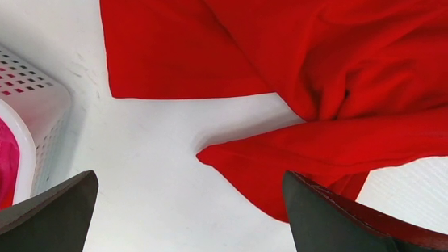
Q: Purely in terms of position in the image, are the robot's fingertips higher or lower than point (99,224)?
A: In the image, the robot's fingertips appear higher than point (99,224).
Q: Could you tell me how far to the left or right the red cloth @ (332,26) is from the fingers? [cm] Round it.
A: 9 centimeters to the right, more or less.
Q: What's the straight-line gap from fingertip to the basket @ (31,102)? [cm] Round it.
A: It's 18 centimeters.
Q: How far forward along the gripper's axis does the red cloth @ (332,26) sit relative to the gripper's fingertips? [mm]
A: About 100 millimeters.
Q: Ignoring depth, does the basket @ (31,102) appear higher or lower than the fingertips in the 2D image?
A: The basket @ (31,102) is higher in the 2D image.
